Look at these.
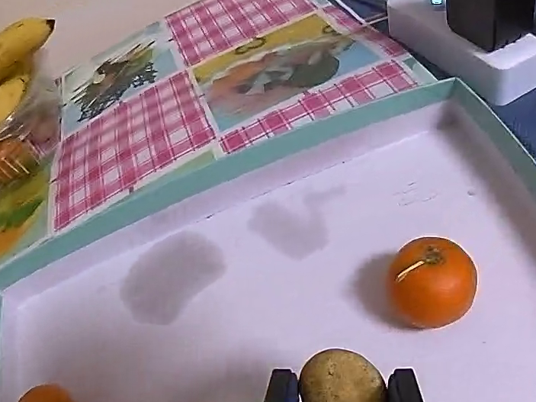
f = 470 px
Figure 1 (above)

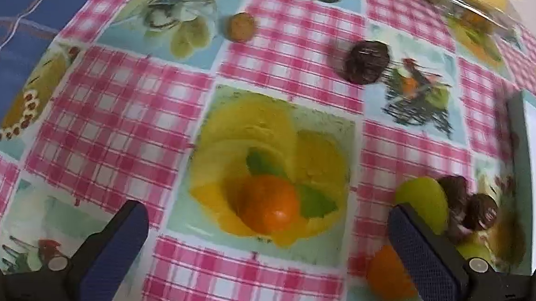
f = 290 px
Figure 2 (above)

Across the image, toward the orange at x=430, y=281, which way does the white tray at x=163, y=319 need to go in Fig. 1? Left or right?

Right

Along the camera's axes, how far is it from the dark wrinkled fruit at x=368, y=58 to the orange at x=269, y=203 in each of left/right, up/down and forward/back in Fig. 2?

79 millimetres to the left, then 94 millimetres down, then 63 millimetres back

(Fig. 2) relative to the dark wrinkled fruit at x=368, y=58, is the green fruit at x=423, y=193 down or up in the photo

Down

